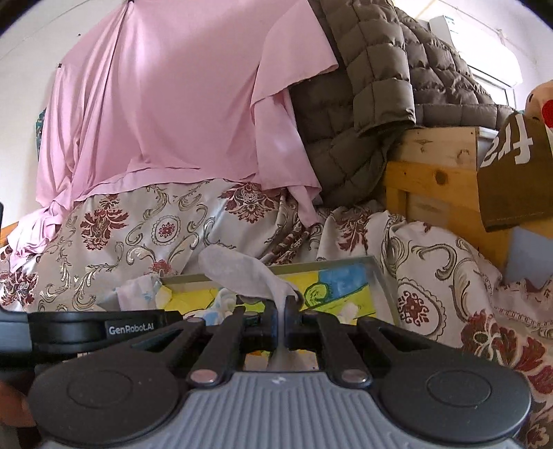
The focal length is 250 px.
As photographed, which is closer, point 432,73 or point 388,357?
point 388,357

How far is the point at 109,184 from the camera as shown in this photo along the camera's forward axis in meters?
0.607

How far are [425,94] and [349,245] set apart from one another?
1.321 ft

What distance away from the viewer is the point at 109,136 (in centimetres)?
74.5

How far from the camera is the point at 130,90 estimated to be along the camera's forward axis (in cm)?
71.2

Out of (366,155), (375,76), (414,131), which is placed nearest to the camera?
(375,76)

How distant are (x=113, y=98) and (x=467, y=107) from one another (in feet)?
3.706

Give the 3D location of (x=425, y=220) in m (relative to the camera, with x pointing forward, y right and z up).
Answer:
(0.430, 0.274, 0.036)

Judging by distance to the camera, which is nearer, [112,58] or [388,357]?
[388,357]

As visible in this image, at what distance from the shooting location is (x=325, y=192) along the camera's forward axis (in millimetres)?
590

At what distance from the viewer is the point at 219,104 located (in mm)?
798

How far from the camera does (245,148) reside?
0.812 meters

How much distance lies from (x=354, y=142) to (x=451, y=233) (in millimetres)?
318

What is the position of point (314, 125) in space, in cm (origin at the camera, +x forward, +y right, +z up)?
(58.7, 8.5, 28.2)

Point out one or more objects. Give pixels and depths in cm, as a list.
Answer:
- white tissue [242,273]: 15.4 cm
- tray [377,274]: 31.1 cm

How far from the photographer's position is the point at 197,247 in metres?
0.454

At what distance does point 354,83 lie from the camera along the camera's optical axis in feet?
1.496

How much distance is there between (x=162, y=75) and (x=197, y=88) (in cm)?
16.0
